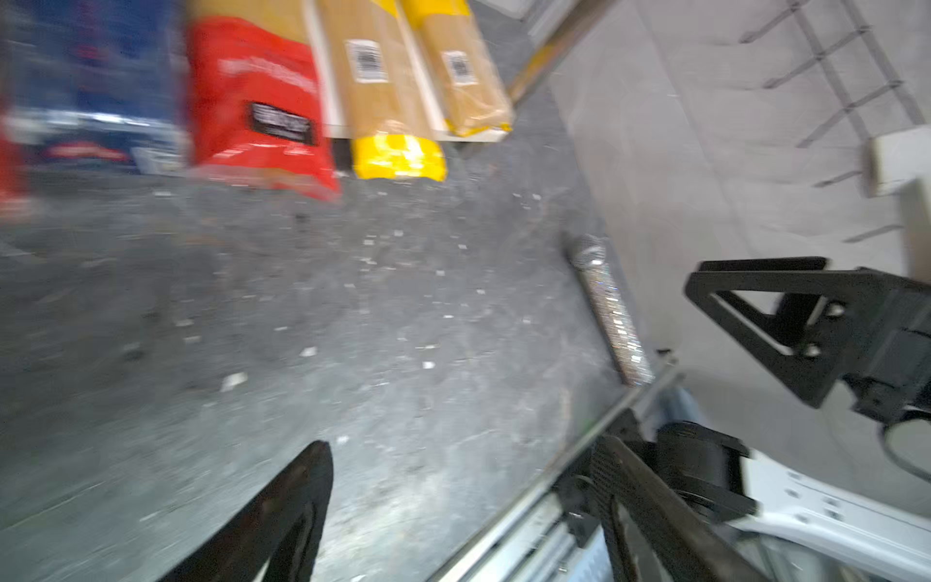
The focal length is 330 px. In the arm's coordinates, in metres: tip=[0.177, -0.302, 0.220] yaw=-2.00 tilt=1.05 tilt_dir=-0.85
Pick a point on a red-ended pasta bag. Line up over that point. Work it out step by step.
Red-ended pasta bag: at (260, 140)
Going straight down, the gripper lands at: (299, 454)
Gap right in the image ≈ -0.076 m
Gap up in the image ≈ 0.159 m
Image right, in the arm's axes = (cos(yaw), sin(yaw)) = (cos(-2.00), sin(-2.00)) = (-0.416, -0.909)
Image up, in the arm's axes = (-sin(yaw), cos(yaw)) = (0.909, -0.416)
Move = gap right * image right + gap up * image up = -0.076 * (-0.416, -0.909) + 0.159 * (0.909, -0.416) = (0.176, 0.003) m
Goal = tip + move = (0.177, -0.302) + (0.176, 0.003) = (0.353, -0.299) m
Length of the move = sqrt(0.176^2 + 0.003^2) = 0.176 m
Lined up before moving (within 0.02 m)? 0.176 >= 0.02, so no
